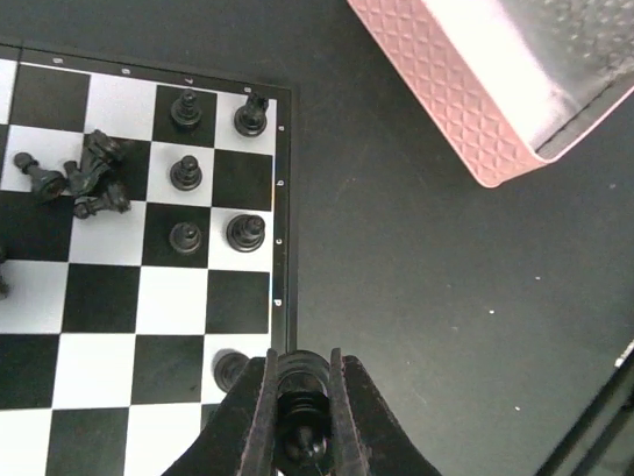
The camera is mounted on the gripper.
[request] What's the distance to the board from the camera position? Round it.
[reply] Roughly 20 cm
